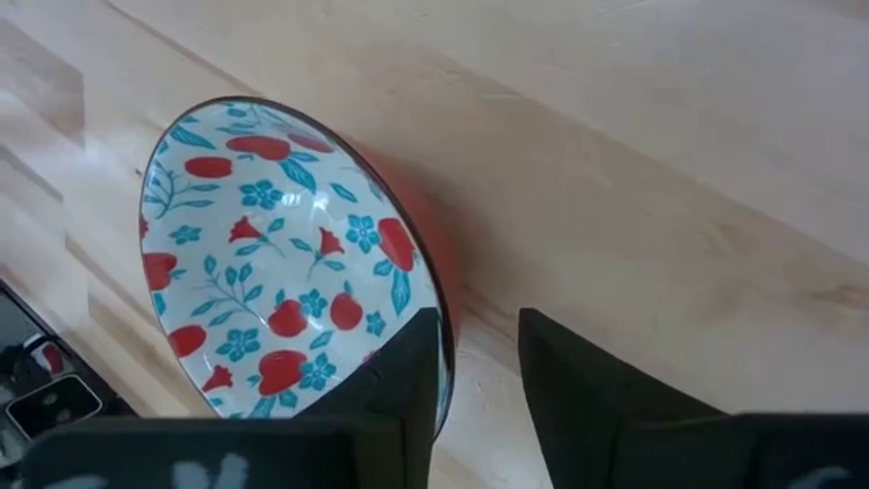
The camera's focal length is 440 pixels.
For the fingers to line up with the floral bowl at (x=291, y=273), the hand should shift 3 in to the left.
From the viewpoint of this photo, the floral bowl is 7 in away.
